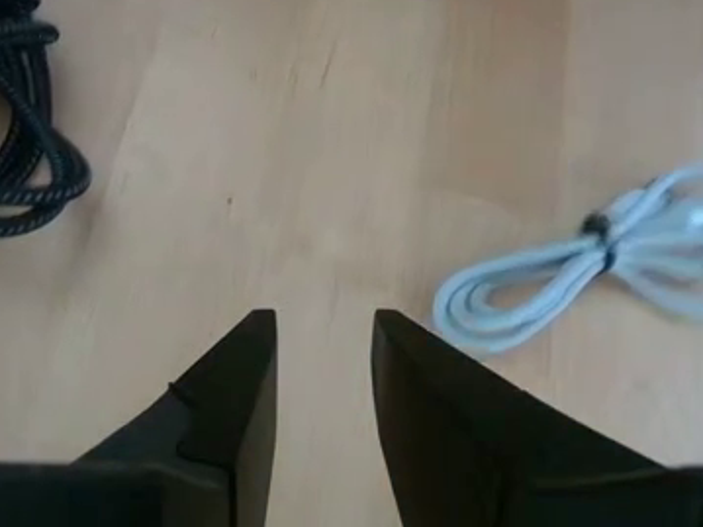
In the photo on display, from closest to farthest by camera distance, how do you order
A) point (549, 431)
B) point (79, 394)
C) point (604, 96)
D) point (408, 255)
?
point (549, 431)
point (79, 394)
point (408, 255)
point (604, 96)

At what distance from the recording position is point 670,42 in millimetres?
244

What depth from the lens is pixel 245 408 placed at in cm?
7.0

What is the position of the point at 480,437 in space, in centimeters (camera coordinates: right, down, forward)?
(1.3, 1.7, 6.7)

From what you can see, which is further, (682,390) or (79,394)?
(682,390)

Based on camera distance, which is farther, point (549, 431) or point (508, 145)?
point (508, 145)

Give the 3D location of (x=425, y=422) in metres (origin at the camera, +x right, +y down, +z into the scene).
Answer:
(0.008, 0.019, 0.078)

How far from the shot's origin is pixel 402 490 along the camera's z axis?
89 millimetres

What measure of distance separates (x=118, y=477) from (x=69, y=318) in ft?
0.471

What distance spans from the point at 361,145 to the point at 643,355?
4.07 inches

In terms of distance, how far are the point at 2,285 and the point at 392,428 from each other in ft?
0.406

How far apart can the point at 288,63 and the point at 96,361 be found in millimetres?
111

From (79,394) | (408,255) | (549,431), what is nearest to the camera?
(549,431)

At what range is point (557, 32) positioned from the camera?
9.23 inches

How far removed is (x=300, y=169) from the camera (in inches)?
7.58

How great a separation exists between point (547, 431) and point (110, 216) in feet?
0.462

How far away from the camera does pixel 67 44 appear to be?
0.188m

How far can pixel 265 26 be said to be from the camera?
20.6cm

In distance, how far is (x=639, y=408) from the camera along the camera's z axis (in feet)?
0.638

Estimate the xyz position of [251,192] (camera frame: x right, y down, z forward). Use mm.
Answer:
(-30, -21, 186)

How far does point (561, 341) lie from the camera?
0.641 ft

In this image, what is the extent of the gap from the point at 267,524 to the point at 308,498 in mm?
12

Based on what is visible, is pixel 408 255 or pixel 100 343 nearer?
pixel 100 343
